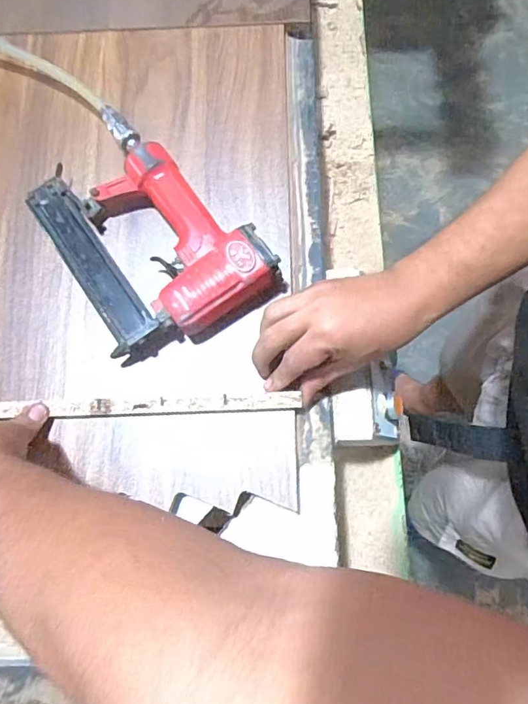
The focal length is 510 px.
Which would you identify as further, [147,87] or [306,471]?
[147,87]

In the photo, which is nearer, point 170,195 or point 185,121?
point 170,195

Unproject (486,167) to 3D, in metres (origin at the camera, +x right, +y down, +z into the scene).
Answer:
(0.657, -0.545, 1.490)

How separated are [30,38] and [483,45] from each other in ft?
4.988

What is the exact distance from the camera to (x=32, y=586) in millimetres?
219

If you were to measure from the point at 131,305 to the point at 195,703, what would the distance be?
0.380 meters

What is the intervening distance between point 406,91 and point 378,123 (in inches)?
6.48

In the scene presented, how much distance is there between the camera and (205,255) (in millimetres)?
484

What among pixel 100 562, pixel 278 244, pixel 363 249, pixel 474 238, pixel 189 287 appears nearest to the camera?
pixel 100 562

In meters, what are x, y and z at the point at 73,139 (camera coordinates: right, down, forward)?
(-0.211, -0.236, 0.568)

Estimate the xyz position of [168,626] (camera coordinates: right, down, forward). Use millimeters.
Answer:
(-31, 88, 169)

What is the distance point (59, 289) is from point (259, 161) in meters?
0.251

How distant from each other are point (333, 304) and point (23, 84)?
1.474ft

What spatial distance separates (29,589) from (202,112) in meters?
0.506

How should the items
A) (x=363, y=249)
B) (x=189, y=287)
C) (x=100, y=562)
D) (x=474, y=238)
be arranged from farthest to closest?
(x=363, y=249) → (x=189, y=287) → (x=474, y=238) → (x=100, y=562)

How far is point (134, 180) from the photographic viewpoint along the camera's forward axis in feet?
1.688

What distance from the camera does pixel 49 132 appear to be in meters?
0.572

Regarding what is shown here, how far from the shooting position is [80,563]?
0.656ft

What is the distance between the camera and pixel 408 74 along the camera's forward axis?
5.181 feet

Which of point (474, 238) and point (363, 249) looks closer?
point (474, 238)

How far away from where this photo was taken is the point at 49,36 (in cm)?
58.5

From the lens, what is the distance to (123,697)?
6.30 inches

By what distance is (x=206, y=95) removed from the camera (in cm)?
57.1
